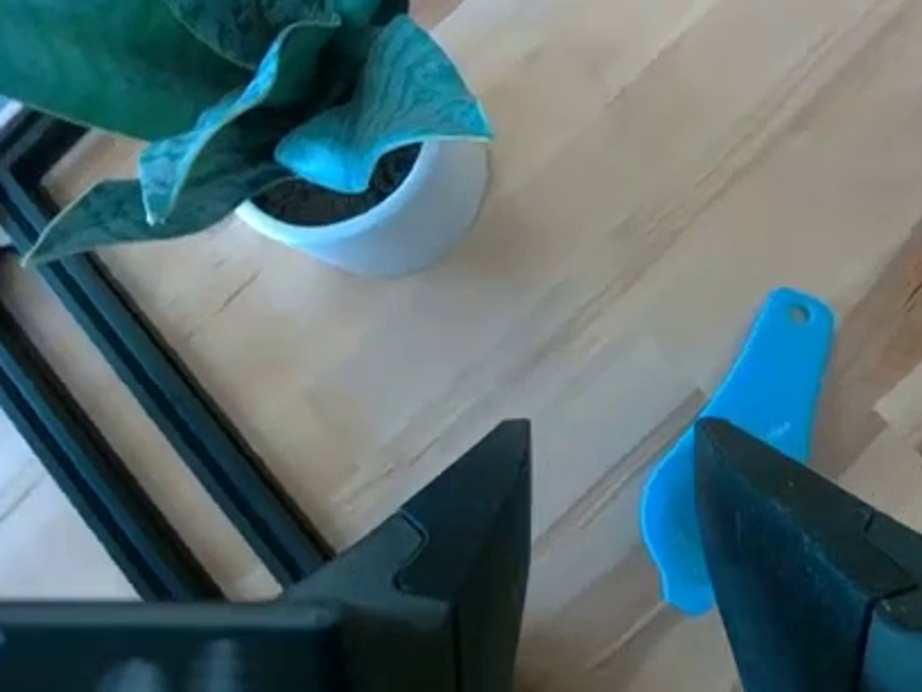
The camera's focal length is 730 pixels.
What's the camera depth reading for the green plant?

Around 22.4 centimeters

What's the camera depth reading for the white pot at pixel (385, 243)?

Around 29.5 centimeters

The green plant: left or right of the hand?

Left

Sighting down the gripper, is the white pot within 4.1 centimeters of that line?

No

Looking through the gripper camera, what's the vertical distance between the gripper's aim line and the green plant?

6.0 centimeters up

